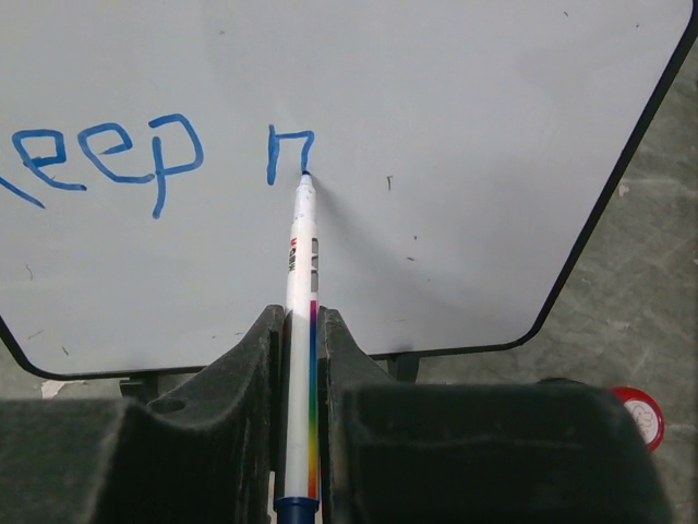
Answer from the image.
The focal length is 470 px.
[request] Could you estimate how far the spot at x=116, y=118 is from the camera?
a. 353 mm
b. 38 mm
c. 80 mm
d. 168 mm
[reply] d
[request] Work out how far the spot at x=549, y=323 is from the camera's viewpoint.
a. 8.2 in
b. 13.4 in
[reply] b
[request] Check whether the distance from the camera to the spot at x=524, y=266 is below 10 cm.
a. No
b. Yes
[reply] a
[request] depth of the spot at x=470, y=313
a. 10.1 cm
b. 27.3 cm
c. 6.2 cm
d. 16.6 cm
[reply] b
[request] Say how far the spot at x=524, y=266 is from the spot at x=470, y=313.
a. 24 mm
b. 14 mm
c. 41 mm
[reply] c
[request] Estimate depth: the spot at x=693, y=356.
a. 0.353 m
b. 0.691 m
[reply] a
